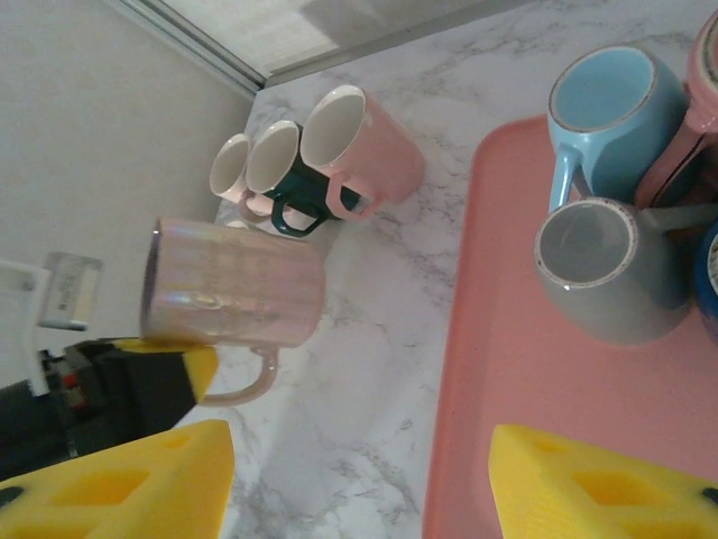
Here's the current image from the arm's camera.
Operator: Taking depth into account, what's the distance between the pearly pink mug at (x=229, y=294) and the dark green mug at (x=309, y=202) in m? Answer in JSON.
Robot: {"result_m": 0.208}
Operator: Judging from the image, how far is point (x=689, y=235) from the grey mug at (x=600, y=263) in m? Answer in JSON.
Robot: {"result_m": 0.064}
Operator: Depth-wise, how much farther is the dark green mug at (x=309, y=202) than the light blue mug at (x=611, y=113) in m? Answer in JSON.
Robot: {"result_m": 0.225}
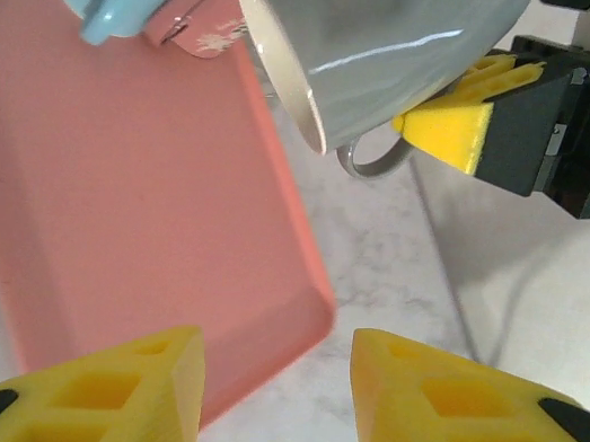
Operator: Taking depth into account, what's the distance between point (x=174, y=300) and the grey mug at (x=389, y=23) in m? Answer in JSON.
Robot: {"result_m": 0.222}
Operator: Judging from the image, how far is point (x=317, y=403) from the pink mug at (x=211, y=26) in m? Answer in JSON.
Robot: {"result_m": 0.328}
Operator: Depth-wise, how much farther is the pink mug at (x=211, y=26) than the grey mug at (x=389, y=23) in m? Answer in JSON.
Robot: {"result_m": 0.201}
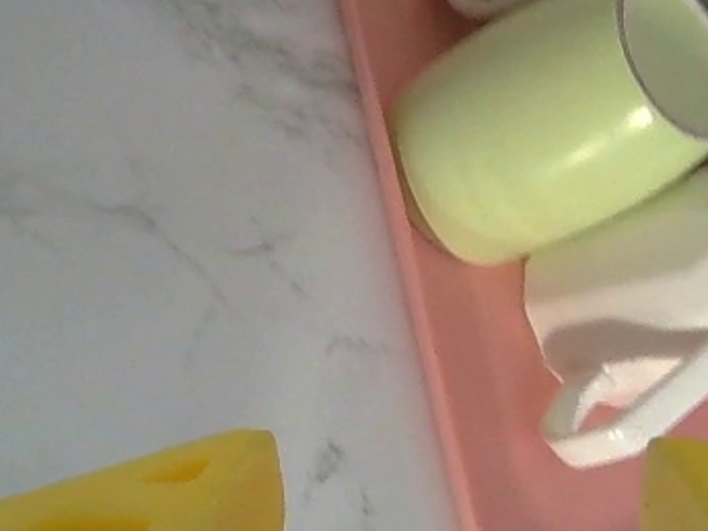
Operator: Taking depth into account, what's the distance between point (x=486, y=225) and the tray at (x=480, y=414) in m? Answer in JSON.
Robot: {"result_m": 0.069}
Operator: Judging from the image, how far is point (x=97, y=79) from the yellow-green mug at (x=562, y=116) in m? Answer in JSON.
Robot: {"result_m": 0.141}
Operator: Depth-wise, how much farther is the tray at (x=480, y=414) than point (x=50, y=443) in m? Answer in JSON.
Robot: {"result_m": 0.066}
